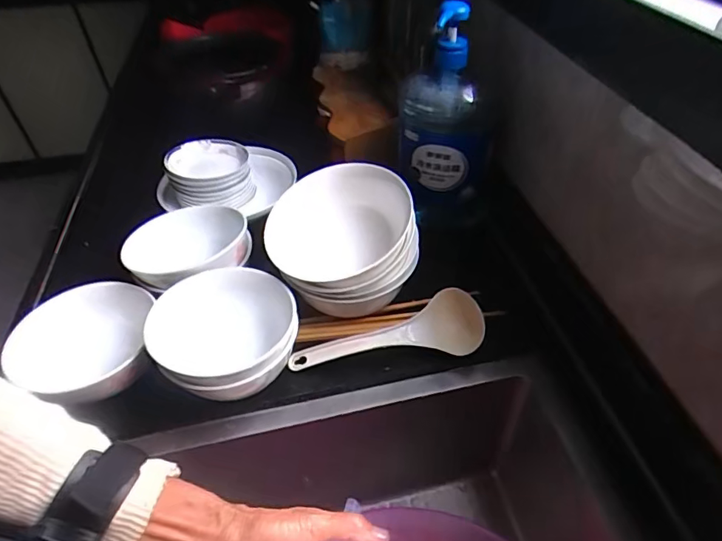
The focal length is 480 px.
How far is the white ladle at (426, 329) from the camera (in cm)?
51.1
